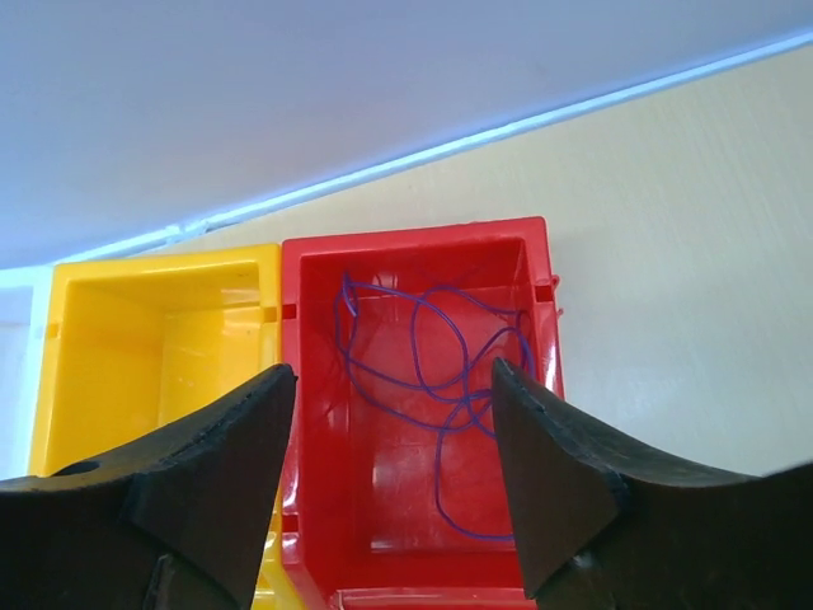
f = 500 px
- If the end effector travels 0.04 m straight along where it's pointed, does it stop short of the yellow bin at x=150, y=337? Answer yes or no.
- yes
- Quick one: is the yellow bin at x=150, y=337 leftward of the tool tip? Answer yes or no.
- yes
